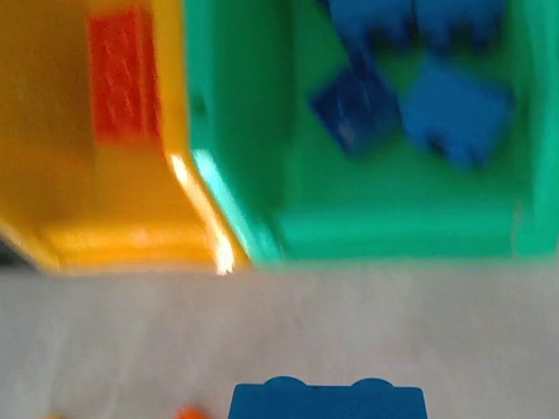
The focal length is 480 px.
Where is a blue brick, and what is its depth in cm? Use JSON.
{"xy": [357, 106], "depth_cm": 19.8}
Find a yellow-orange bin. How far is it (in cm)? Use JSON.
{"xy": [77, 202], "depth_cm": 25.5}
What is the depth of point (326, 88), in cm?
20.1
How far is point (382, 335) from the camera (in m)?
0.228
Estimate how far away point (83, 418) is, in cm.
29.4
